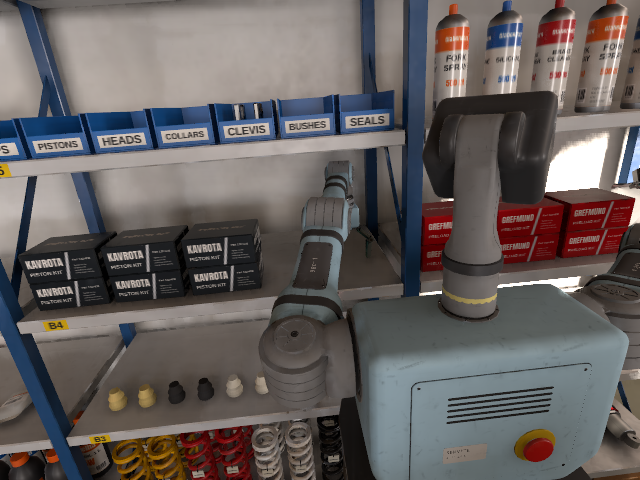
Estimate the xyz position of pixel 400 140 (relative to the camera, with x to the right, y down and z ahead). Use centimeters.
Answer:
(15.9, -19.7, 71.1)

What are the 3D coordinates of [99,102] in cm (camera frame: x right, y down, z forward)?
(-65.8, -41.0, 107.1)

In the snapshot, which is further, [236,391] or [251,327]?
[251,327]

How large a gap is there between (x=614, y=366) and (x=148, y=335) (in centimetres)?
133.1

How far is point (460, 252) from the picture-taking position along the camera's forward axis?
15.27 inches

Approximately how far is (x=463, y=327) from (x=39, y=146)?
0.80 metres

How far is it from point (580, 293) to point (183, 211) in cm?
109.8

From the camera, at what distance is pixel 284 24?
3.407 feet

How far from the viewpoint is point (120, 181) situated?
3.790 feet

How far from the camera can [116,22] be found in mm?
1005

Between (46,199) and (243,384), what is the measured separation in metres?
0.87

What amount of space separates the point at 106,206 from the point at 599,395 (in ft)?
4.29

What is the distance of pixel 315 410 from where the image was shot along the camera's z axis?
934 millimetres

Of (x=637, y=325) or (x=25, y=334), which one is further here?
(x=25, y=334)

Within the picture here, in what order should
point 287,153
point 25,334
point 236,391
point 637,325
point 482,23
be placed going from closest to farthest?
point 637,325 → point 287,153 → point 25,334 → point 236,391 → point 482,23

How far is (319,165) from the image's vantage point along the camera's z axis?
3.895 feet

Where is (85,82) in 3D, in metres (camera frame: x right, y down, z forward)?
(-0.686, -0.461, 1.050)

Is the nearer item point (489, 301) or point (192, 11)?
point (489, 301)

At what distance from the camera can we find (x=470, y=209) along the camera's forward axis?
14.43 inches

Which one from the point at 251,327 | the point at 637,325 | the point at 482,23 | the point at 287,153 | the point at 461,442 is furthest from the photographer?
the point at 251,327

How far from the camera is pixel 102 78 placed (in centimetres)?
105.0

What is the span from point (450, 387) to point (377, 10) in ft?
3.49

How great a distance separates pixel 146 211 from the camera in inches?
47.05
